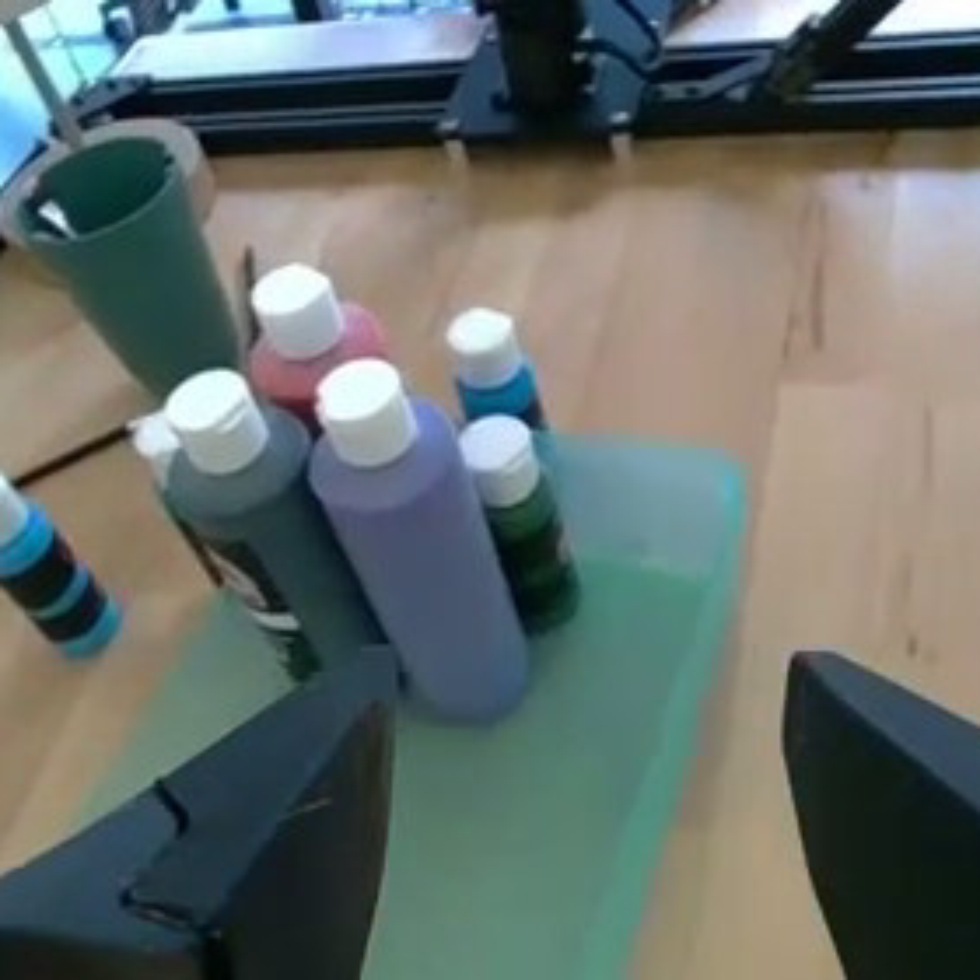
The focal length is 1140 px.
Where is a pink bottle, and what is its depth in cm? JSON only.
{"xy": [320, 330], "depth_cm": 38.8}
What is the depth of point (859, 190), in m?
0.62
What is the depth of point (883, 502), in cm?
48.0
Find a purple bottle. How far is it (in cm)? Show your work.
Location: (390, 484)
Endpoints: (358, 573), (481, 513)
Size in the image = √((481 − 358)² + (573 − 513)²) = 137 px
True size ≈ 4.6 cm
Depth = focal length × true size / size in the image = 1140 × 4.6 / 137 = 38.3 cm
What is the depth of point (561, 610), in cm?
46.6
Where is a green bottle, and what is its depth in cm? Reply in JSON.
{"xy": [498, 439], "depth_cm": 40.9}
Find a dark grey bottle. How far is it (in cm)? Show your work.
Location: (236, 488)
Endpoints: (200, 545), (318, 501)
Size in the image = √((318 − 200)² + (545 − 501)²) = 126 px
True size ≈ 4.2 cm
Depth = focal length × true size / size in the image = 1140 × 4.2 / 126 = 38.0 cm
